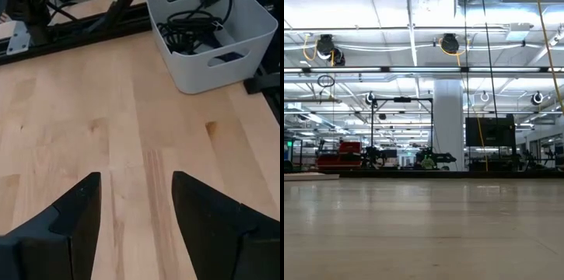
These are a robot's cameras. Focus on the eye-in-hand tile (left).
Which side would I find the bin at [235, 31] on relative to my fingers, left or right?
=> Right
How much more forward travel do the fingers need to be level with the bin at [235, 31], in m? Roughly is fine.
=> About 0.36 metres
